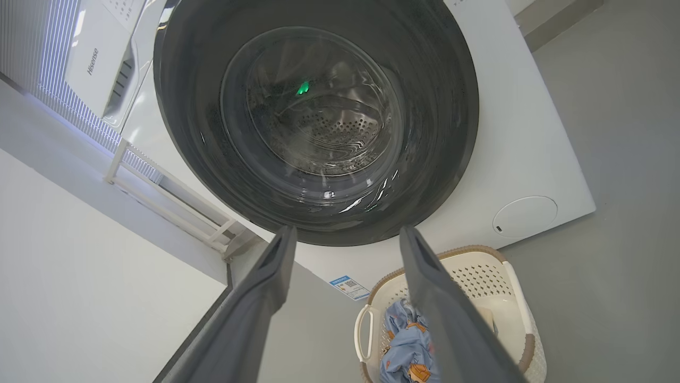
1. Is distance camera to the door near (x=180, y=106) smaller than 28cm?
No
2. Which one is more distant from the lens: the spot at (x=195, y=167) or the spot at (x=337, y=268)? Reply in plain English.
The more distant is the spot at (x=337, y=268).
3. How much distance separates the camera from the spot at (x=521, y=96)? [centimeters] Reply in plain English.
It's about 33.2cm away.
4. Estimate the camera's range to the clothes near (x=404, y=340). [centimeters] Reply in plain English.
The clothes near (x=404, y=340) sits about 42.8cm away.
